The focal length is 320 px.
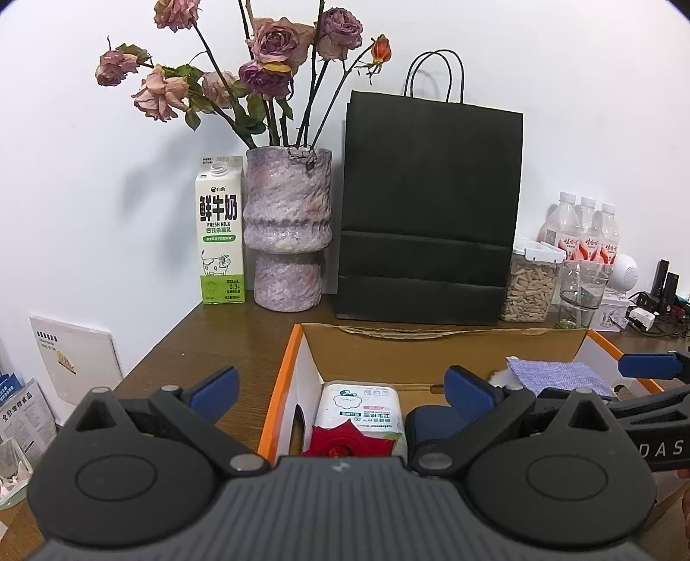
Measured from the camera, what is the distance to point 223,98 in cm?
38.0

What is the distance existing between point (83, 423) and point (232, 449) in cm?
4.9

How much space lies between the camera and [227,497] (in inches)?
1.84

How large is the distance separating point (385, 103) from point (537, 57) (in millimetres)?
366

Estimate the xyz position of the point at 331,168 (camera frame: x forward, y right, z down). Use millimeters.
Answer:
(495, -18, -195)

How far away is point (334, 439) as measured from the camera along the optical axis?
0.549 ft

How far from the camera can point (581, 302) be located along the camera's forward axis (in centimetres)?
44.1

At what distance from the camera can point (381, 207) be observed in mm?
426

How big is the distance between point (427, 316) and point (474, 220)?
0.511 feet

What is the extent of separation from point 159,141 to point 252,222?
0.310 m

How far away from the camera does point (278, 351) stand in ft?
1.241

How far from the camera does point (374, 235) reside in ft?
1.436

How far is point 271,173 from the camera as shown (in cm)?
40.3

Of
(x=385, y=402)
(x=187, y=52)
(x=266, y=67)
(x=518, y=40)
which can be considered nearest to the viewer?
(x=385, y=402)

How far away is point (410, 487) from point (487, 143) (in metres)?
0.448

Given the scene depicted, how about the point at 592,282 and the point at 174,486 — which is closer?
the point at 174,486

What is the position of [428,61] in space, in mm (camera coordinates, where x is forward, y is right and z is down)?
(438, 146, -389)

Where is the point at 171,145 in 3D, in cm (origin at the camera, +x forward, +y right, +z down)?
(51.0, -32.7, -27.4)

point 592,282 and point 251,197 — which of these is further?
point 592,282

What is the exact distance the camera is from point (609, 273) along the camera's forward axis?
491 millimetres

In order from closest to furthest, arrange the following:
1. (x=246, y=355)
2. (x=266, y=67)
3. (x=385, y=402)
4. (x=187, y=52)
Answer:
(x=385, y=402), (x=266, y=67), (x=246, y=355), (x=187, y=52)

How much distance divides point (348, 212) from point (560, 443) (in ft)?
1.317

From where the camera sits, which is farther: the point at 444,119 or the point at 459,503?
the point at 444,119
